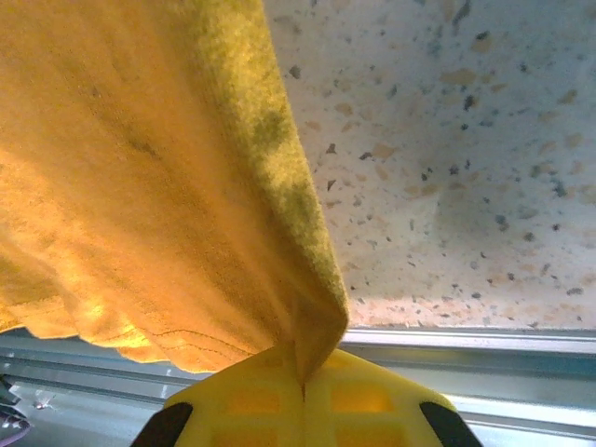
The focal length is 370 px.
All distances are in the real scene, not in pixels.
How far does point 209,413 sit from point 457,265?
0.06m

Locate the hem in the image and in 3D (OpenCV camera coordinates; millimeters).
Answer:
(181, 348), at (-41, 42, 127)

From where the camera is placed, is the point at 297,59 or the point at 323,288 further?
the point at 323,288

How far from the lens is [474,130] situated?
6.5 centimetres

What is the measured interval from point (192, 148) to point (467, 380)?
10.9 cm

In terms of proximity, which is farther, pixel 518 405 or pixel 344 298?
pixel 518 405

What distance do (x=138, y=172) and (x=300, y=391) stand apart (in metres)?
0.06

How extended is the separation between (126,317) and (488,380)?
122 millimetres

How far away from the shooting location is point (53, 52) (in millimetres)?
76

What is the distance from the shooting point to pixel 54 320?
0.516ft

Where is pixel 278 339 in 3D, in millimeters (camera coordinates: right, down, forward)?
(-6, 33, 106)

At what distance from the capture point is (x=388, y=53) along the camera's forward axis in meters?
0.06

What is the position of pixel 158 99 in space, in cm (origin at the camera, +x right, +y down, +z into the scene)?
(-2.9, -2.7, 7.5)

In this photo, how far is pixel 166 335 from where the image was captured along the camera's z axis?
0.12m

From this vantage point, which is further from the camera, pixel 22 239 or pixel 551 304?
pixel 22 239

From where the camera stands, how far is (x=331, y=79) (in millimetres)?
65

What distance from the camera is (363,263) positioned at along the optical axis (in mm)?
94

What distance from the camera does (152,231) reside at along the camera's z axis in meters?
0.10
